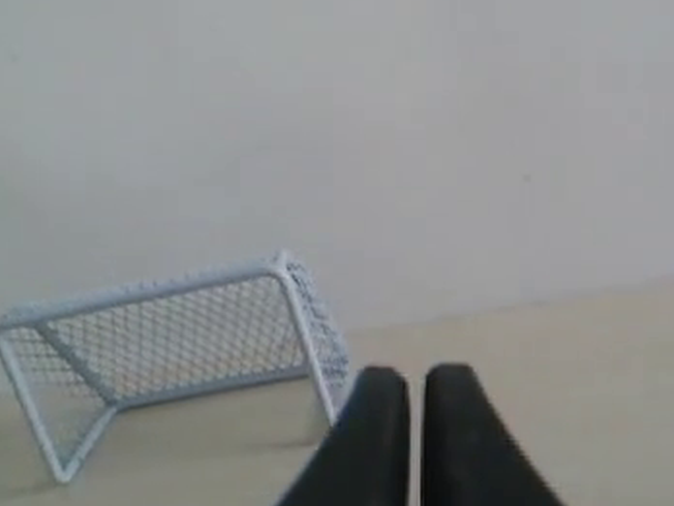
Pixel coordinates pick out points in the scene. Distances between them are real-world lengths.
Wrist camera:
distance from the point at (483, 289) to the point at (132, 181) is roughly 285 mm
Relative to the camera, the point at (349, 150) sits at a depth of 713 mm.
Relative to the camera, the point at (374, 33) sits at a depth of 670 mm.
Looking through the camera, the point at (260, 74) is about 699 mm away.
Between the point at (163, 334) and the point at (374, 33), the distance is 297 mm.
